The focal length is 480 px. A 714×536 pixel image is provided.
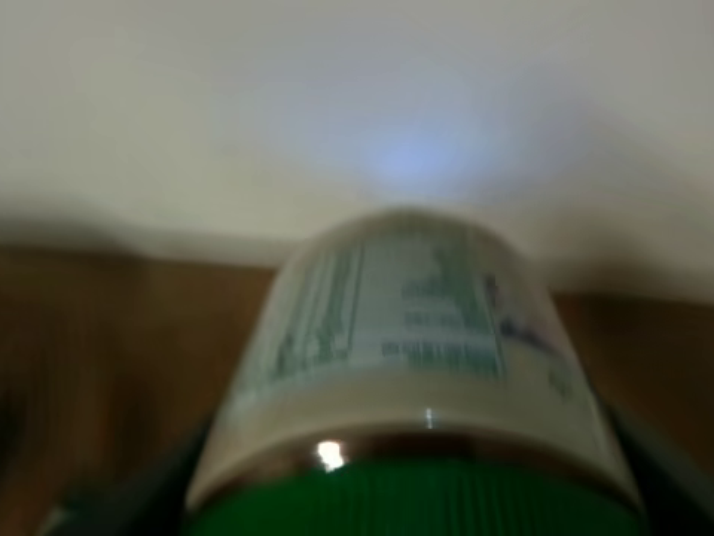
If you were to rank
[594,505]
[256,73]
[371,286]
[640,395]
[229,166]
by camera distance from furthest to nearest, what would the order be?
[229,166]
[640,395]
[256,73]
[371,286]
[594,505]

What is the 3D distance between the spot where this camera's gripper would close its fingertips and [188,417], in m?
0.44

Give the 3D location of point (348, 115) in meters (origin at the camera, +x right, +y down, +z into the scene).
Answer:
(-0.005, -0.116, 0.367)

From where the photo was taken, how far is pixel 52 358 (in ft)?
1.88

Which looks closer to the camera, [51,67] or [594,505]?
[594,505]

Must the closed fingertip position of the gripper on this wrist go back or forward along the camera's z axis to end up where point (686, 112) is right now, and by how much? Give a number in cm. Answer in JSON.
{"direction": "forward", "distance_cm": 19.0}

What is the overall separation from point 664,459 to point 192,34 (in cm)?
37.7

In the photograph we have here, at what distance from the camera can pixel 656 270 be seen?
422 mm

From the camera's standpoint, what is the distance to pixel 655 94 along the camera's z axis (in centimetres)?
28.1

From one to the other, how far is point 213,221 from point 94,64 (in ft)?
0.65

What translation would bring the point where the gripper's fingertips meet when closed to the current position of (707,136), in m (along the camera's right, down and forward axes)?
(0.220, -0.120, 0.199)

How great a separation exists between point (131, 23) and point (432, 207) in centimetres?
27.1

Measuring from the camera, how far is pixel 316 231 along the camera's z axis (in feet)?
1.71

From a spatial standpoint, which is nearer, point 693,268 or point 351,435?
point 351,435

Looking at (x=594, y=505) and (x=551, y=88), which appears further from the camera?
(x=551, y=88)

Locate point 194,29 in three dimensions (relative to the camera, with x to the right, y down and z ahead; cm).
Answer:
(-11.3, -16.6, 34.3)

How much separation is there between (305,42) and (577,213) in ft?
0.82

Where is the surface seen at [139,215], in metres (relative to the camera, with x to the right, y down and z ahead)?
(-0.257, -0.063, 0.593)

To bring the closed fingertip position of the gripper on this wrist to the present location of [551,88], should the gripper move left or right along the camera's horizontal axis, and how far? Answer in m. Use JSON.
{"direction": "right", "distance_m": 0.117}

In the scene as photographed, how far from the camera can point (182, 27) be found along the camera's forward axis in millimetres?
345

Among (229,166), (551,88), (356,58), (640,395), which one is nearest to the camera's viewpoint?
(551,88)

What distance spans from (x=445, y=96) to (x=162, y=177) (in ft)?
1.04

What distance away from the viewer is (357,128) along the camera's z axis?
1.232 feet

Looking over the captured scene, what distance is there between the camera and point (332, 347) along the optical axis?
7.3 centimetres

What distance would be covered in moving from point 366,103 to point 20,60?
0.30 meters

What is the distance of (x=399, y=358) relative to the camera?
68 millimetres

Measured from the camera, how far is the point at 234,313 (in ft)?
1.79
